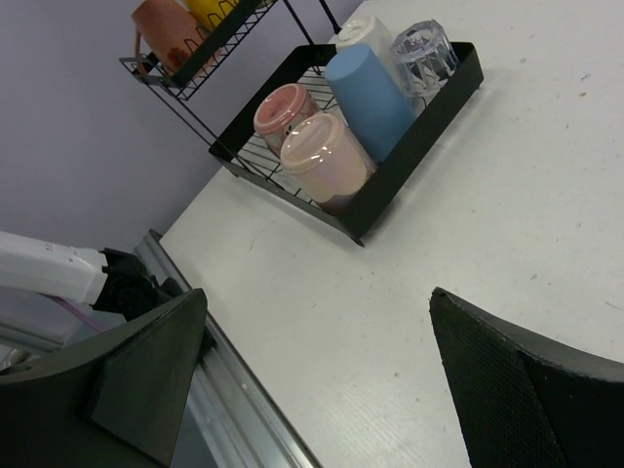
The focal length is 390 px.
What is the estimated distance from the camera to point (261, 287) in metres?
0.550

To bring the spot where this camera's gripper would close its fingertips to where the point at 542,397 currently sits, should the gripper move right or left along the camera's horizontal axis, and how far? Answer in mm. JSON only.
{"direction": "right", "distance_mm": 44}

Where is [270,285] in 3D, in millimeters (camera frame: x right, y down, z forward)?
(-69, 64, 540)

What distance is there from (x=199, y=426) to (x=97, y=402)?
451 mm

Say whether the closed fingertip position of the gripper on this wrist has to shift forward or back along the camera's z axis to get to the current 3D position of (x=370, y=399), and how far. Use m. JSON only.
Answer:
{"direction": "forward", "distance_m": 0.229}

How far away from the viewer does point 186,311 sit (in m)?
0.128

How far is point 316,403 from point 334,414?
1.07 inches

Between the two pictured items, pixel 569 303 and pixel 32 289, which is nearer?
pixel 569 303

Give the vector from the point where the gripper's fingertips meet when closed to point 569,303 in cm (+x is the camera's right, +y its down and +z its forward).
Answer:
(21.7, 3.7, 17.7)

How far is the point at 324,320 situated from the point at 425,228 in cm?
16.1

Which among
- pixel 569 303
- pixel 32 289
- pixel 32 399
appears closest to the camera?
pixel 32 399

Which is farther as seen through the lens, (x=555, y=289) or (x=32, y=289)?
(x=32, y=289)

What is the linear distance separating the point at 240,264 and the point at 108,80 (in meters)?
0.410

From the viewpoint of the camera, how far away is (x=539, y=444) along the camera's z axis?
75mm

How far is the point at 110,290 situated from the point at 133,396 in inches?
17.73

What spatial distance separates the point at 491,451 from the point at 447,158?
17.10 inches

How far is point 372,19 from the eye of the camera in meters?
0.490

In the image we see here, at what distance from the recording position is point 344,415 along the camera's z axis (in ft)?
1.261

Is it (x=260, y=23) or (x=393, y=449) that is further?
(x=260, y=23)

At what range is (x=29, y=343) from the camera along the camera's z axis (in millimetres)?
741

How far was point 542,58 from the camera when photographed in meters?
0.483

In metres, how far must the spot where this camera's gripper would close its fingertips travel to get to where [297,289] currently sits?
0.363

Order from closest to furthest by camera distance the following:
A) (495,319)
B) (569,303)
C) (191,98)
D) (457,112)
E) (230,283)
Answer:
(495,319) → (569,303) → (457,112) → (230,283) → (191,98)

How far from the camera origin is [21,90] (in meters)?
0.609

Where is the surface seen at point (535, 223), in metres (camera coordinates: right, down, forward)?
(0.215, -0.016, 0.379)

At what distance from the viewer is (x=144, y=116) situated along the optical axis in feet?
2.375

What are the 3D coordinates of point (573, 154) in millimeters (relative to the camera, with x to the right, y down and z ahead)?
(264, -89, 394)
